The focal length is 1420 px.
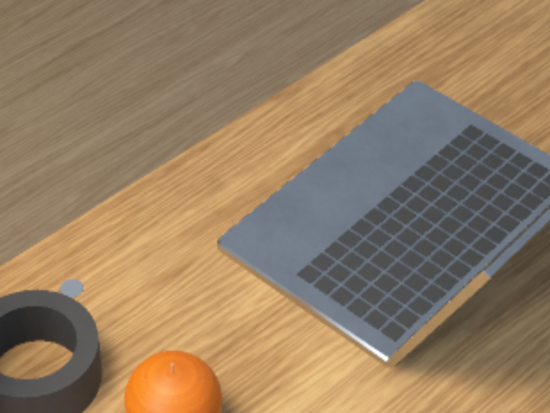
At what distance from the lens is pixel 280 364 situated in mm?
1210

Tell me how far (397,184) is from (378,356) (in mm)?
203

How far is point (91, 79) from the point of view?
2496mm

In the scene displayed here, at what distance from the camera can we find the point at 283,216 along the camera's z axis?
4.302 feet

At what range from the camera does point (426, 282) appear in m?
1.261

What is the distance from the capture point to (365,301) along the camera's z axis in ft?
4.083

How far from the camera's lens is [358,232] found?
4.262 ft

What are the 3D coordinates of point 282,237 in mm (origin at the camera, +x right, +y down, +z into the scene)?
(6, 28, 1293)

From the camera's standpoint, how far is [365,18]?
8.632 feet

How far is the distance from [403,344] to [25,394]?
315 mm

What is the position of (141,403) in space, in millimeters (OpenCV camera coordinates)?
(-104, 154, 1105)

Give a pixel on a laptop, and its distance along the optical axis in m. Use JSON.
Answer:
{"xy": [408, 218], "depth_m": 1.313}

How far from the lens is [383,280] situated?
4.136ft
